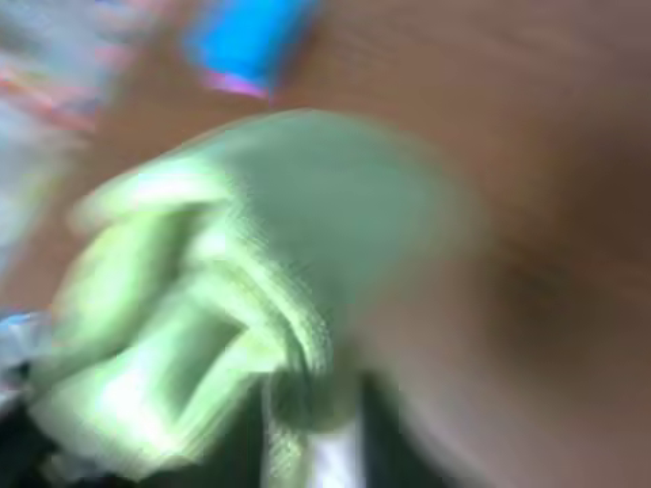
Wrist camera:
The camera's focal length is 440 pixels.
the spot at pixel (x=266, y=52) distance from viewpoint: 59.9 cm
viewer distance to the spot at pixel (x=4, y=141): 86.7 cm
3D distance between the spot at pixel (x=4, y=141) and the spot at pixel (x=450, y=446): 98.4 cm
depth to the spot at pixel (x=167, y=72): 80.2 cm
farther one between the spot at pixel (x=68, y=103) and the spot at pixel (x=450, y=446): the spot at pixel (x=68, y=103)
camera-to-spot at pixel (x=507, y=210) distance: 42.5 cm
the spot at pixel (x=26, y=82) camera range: 84.8 cm
